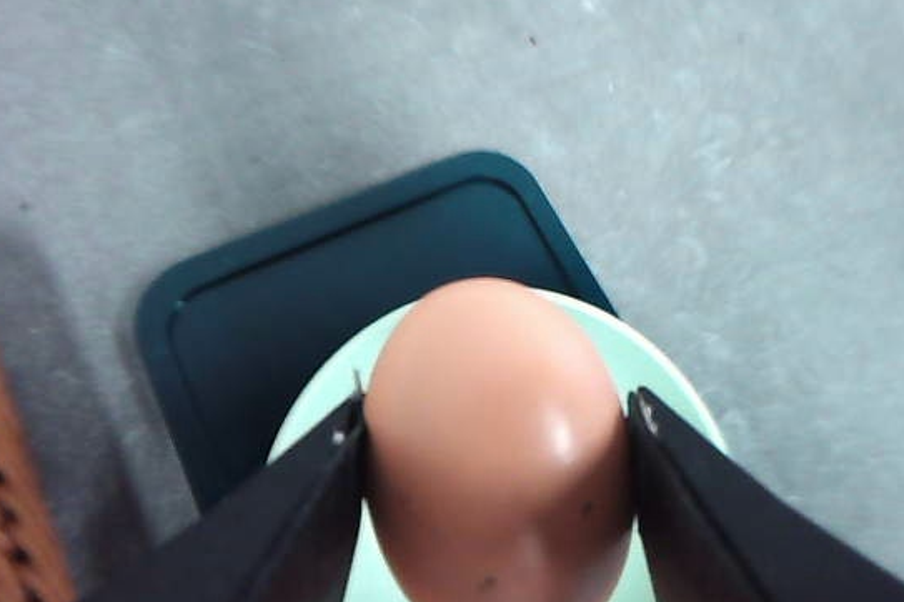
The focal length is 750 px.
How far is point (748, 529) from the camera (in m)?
0.09
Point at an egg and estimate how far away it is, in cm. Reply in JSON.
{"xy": [501, 496], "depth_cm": 9.9}
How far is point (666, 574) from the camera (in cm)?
10.2
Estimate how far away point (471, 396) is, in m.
0.10
